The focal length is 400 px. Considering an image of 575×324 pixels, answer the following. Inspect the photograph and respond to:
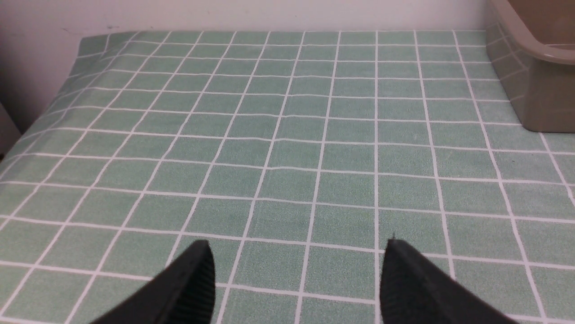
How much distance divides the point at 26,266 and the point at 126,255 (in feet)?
0.23

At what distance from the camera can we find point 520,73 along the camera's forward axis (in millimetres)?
356

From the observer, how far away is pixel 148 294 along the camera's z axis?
86mm

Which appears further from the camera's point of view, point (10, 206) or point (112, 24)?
point (112, 24)

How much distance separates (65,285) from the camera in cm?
27.6

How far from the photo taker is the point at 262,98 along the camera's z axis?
17.17 inches

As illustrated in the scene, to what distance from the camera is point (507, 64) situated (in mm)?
386

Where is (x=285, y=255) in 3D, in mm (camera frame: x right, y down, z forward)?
(-3, 62, 283)

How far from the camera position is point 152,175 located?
0.35 m

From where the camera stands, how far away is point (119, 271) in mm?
281

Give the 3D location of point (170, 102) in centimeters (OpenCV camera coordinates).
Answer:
(-12.9, -7.1, 44.1)

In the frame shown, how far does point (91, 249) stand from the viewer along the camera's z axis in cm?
29.7

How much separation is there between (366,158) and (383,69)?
0.16 metres

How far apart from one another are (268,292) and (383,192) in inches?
4.80

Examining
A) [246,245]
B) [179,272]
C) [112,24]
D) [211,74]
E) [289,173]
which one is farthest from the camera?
[112,24]

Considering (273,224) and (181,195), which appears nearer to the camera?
(273,224)

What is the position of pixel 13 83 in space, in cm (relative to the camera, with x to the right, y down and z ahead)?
(-45.6, -14.0, 67.4)

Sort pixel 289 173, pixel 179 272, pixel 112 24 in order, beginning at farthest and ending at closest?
pixel 112 24
pixel 289 173
pixel 179 272

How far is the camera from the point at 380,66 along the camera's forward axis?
47.0cm

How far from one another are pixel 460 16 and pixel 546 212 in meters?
0.32

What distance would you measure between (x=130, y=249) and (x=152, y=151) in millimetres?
112

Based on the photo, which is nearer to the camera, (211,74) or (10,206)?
(10,206)

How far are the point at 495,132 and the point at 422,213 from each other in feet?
0.41
